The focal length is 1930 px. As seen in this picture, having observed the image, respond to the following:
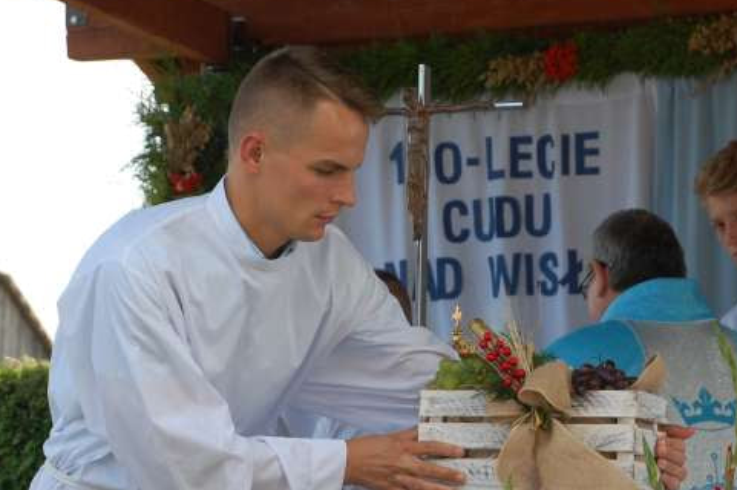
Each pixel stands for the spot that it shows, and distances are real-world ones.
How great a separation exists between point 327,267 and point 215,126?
3.54 meters

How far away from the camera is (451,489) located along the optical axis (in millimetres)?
3395

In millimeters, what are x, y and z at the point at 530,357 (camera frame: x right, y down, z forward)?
(287, 199, 3408)

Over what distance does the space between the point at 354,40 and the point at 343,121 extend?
3.74m

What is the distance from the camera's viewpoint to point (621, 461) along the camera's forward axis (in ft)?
10.8

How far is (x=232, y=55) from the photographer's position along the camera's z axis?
7.46m

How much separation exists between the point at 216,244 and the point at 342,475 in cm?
61

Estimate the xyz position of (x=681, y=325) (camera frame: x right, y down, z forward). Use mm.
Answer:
(783, 201, 4825)

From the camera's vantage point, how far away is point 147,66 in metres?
7.68

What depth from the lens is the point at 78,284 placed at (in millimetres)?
3684

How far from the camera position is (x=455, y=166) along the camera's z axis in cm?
737

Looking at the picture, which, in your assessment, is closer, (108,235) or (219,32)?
(108,235)

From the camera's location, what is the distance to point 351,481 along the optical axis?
3.48m

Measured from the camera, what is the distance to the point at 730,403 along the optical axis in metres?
4.70

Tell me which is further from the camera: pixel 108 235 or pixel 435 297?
pixel 435 297

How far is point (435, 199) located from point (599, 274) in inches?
91.1

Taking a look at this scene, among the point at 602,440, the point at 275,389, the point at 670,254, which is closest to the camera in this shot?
the point at 602,440

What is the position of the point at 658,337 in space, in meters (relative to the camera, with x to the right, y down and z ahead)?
(0.72, 0.23, 4.82)

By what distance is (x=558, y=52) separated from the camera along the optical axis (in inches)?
280

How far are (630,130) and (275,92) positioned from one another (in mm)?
3552

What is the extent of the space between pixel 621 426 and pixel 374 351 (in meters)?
0.86

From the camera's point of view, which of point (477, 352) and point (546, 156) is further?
point (546, 156)

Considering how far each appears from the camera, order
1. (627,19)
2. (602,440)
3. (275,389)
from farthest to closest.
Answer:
(627,19), (275,389), (602,440)
